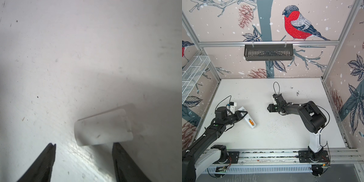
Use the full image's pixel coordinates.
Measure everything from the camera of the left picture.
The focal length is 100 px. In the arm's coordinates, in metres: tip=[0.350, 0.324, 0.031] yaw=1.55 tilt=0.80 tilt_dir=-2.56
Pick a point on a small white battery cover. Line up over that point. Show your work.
Small white battery cover: at (102, 127)
Where the gripper would land: (89, 143)
Error right in the picture ≈ 0.015 m
Error up in the picture ≈ 0.016 m
Picture right, in the arm's axes = (cos(yaw), sin(yaw)) = (cos(1.55), sin(1.55)) = (0.021, 1.000)
Picture up, in the arm's axes = (-sin(yaw), cos(yaw)) = (-1.000, 0.021)
Move = error right × picture right + error up × picture up = 0.015 × (0.021, 1.000) + 0.016 × (-1.000, 0.021) = (-0.016, 0.015) m
New position = tip + move = (0.350, 0.324) + (-0.016, 0.015) = (0.334, 0.339) m
Distance to move = √((-0.016)² + 0.015²) = 0.022 m
Already lined up (within 0.02 m)? 0.022 ≥ 0.02, so no
